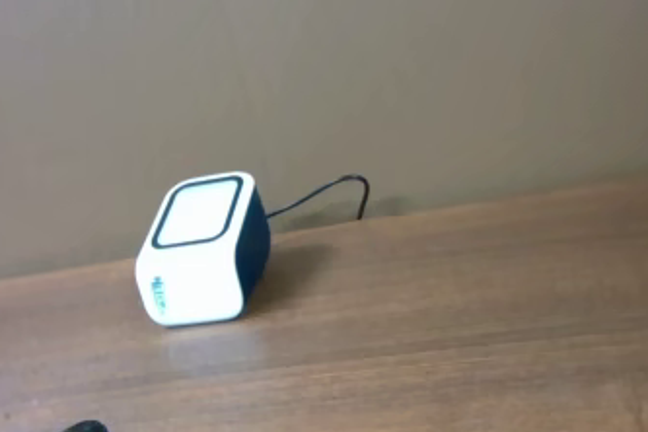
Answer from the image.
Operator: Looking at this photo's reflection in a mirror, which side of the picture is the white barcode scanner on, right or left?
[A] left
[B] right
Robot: B
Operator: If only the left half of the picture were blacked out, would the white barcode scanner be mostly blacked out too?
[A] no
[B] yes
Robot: B
